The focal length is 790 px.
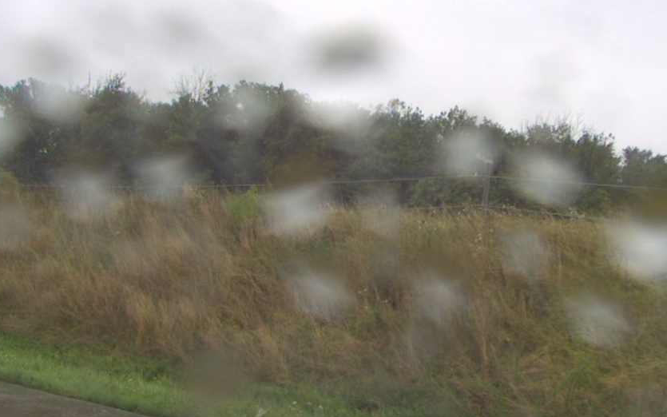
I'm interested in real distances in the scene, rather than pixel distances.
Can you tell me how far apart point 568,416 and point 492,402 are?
1.26m

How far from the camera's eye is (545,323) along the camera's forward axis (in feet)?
46.1

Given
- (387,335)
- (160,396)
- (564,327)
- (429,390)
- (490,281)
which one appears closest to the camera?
(160,396)

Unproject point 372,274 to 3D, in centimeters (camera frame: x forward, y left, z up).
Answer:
(1652, -83, -133)

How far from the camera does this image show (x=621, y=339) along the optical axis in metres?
12.9

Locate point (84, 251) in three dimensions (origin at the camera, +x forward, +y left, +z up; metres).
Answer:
(21.10, 6.59, -1.12)

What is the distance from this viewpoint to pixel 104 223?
22.6 meters

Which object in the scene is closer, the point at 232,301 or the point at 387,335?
the point at 387,335

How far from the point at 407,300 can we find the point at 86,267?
30.5 feet

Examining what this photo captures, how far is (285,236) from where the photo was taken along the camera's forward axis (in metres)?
18.5

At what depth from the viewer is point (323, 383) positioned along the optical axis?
13925mm

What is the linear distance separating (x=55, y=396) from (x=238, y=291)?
5696 mm

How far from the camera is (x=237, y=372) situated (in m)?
14.7

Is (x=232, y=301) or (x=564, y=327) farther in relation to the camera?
(x=232, y=301)

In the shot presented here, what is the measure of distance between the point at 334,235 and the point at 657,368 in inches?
330

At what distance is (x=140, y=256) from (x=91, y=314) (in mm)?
1858

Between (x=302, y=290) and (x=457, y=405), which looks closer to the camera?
(x=457, y=405)

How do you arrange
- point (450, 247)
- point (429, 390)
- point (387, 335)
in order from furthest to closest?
point (450, 247) → point (387, 335) → point (429, 390)

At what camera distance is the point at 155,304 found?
1714 cm

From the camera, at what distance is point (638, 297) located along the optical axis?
14.1m

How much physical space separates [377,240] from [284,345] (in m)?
4.07

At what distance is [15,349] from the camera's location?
17.1 m

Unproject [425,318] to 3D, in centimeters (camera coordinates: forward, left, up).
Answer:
(1454, -172, -196)
